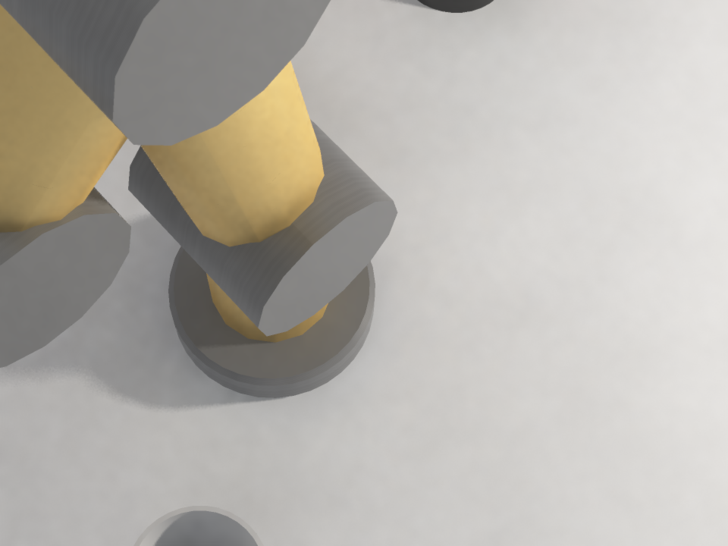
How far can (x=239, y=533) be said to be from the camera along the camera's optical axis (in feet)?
2.570

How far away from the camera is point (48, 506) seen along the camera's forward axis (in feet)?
2.823

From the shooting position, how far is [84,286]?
0.658 meters

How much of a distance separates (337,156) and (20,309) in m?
0.206

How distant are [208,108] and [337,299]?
0.401 m

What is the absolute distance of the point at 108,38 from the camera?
0.426m

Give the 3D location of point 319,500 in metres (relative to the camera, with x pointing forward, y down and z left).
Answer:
(0.866, 0.152, 0.030)

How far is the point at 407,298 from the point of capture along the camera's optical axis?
0.923 metres

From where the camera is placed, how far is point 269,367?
0.864m

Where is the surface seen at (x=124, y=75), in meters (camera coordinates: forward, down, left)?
(0.432, -0.066, 0.080)

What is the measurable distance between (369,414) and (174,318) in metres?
0.149

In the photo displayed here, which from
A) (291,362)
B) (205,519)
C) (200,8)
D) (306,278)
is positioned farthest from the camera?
(291,362)

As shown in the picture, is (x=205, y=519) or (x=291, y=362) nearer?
(x=205, y=519)

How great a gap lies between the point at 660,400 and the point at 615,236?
126 mm

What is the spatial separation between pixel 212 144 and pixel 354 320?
1.063ft

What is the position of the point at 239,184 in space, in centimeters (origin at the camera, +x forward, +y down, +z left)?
(62.4, -4.3, 6.0)

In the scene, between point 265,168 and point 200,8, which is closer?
point 200,8

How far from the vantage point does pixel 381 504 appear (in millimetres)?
866

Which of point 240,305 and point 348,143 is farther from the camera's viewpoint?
point 348,143

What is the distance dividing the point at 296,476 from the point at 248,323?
112 millimetres

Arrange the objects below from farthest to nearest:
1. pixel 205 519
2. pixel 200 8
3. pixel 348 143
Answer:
pixel 348 143
pixel 205 519
pixel 200 8

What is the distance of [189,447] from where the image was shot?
34.56 inches

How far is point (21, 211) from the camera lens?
1.871 ft
